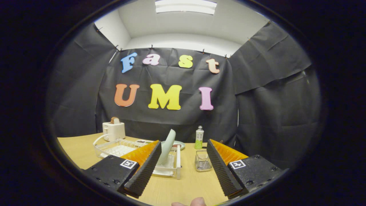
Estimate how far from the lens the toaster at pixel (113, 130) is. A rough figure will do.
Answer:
roughly 503mm
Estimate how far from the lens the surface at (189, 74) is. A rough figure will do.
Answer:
roughly 1109mm
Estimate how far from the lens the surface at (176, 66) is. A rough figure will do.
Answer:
roughly 1091mm
